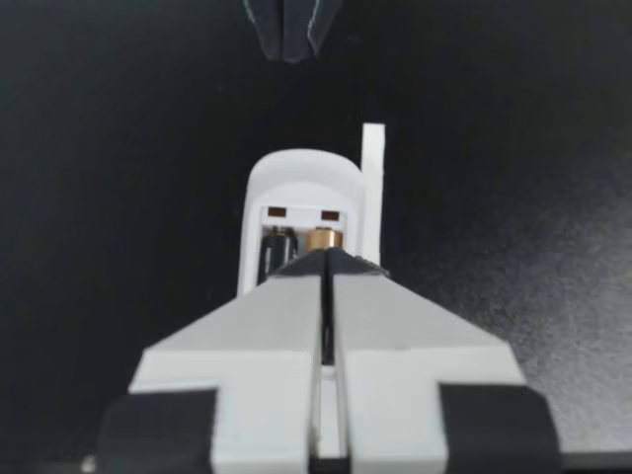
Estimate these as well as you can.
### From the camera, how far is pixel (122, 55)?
Looks like 27.2 cm.

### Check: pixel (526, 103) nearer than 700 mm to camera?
yes

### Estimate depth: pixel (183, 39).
Depth: 27.4 cm.

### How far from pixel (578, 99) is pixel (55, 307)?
Approximately 23.1 cm.

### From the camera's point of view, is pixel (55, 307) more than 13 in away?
no

